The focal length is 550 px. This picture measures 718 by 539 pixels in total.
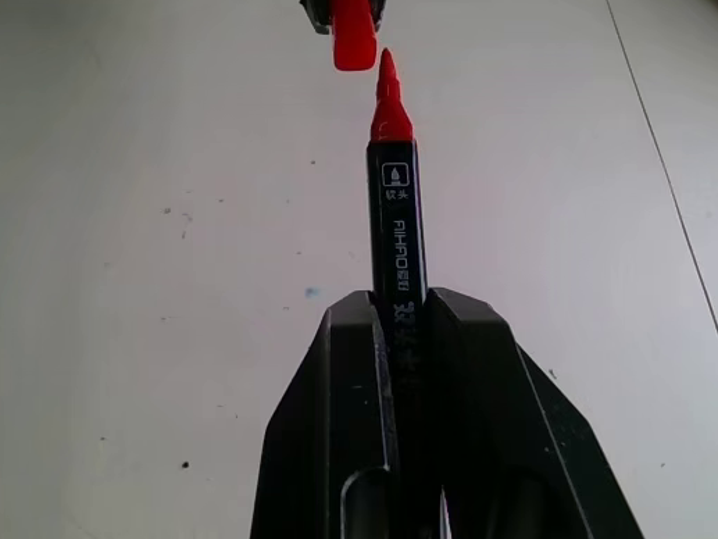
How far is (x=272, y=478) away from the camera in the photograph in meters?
0.060

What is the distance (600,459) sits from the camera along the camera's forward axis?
2.50 inches

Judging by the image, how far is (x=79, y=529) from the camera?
0.484ft

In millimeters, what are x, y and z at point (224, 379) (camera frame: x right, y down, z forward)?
(-45, 37, 179)

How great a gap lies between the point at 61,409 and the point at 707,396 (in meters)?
0.268

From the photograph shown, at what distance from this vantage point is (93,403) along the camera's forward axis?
16.2 centimetres

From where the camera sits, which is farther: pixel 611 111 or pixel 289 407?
pixel 611 111

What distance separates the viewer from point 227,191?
0.687 feet

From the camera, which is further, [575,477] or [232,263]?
[232,263]

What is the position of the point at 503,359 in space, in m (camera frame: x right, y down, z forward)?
(0.018, 0.011, 0.070)

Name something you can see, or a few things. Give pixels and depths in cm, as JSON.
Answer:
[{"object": "cap", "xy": [352, 18], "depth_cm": 13.5}, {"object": "marker", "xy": [395, 228], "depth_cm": 9.5}]

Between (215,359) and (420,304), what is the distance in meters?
0.110

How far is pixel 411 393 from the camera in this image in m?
0.085

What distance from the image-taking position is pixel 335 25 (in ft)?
0.448

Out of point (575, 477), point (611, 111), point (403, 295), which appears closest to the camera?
point (575, 477)

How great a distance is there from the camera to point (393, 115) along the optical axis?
101 mm

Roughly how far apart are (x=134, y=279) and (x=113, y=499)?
0.231ft

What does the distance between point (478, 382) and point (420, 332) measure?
2.3 cm
